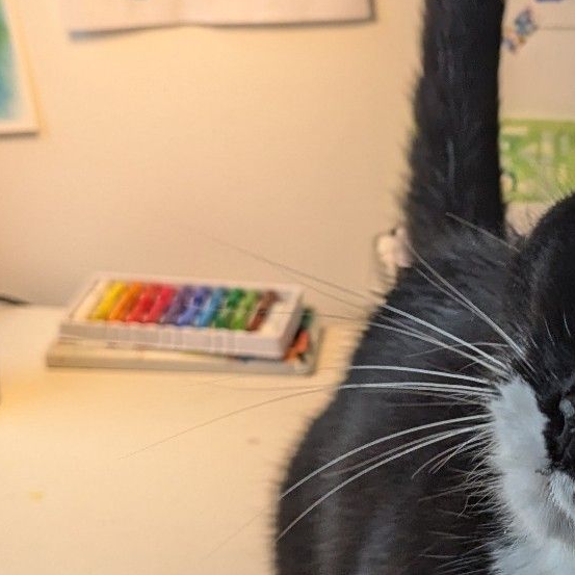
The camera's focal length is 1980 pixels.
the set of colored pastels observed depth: 113 cm
